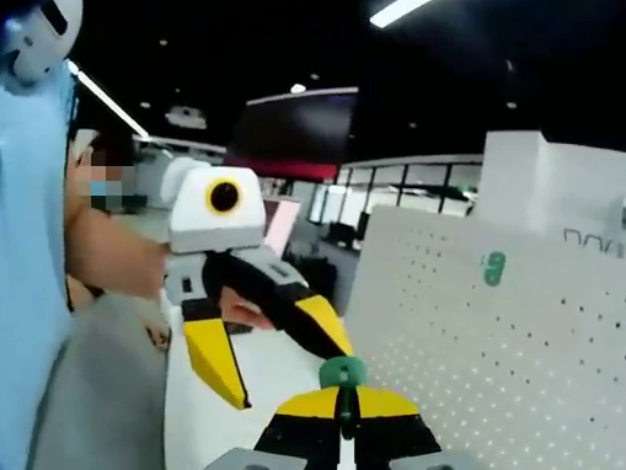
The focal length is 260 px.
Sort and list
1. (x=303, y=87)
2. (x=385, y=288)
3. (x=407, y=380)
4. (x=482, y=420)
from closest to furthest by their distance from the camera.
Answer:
(x=482, y=420)
(x=407, y=380)
(x=385, y=288)
(x=303, y=87)

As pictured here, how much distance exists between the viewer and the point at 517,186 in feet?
6.667

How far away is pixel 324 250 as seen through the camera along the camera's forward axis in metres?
3.090

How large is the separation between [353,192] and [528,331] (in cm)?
569.6

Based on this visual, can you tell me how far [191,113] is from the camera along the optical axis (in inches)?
162.59

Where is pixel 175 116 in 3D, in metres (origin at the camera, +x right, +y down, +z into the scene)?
(-2.712, -2.353, 4.184)

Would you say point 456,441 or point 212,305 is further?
point 456,441

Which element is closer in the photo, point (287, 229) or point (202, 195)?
point (202, 195)

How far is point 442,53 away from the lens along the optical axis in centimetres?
171.7

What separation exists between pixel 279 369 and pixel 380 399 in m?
0.461

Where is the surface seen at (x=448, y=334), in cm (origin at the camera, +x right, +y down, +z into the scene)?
(19.1, 13.9, 31.5)

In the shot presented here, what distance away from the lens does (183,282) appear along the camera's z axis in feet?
0.494

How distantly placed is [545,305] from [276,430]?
297mm

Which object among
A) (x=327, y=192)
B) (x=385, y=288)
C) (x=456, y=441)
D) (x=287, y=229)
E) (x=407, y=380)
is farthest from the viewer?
(x=327, y=192)

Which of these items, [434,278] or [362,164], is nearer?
[434,278]

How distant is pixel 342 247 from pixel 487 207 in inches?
65.66

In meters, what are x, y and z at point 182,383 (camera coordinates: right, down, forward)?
(-0.242, 0.250, 0.366)

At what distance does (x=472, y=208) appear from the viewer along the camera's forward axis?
2498 millimetres

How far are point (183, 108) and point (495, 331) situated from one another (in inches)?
202.12

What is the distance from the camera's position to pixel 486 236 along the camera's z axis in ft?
0.949

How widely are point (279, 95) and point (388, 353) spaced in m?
0.965

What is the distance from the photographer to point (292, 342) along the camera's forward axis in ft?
1.999

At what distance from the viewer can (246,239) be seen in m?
0.202
